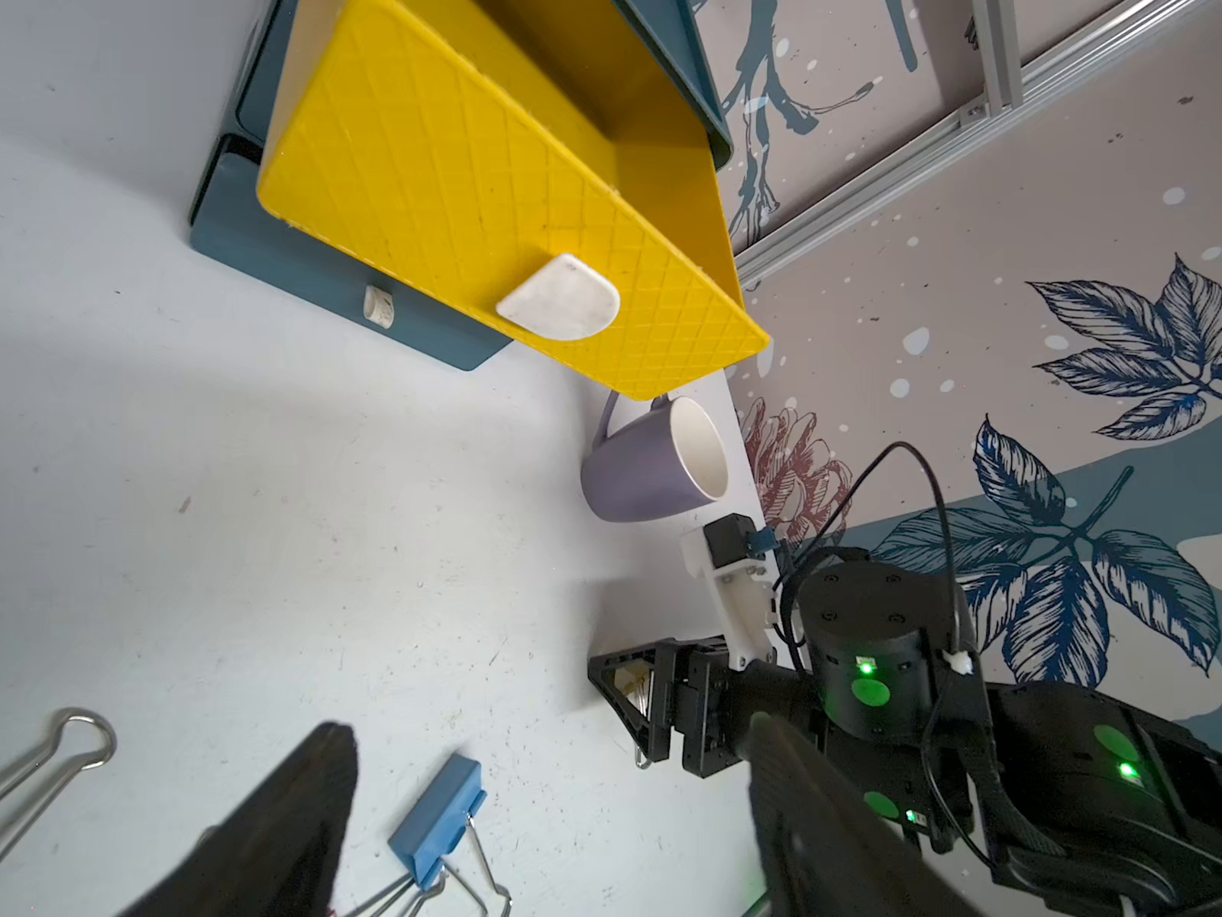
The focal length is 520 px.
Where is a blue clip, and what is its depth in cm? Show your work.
Pixel: (428, 835)
Edges: (415, 803), (463, 835)
Span in pixels = sqrt((463 - 415)**2 + (835 - 803)**2) = 58 px
Real span ~ 2.9 cm
Depth = focal length * real span / span in pixels = 520 * 2.9 / 58 = 26.0 cm
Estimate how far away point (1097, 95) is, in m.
0.59
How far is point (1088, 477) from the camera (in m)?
0.56
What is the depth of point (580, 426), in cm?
48.0
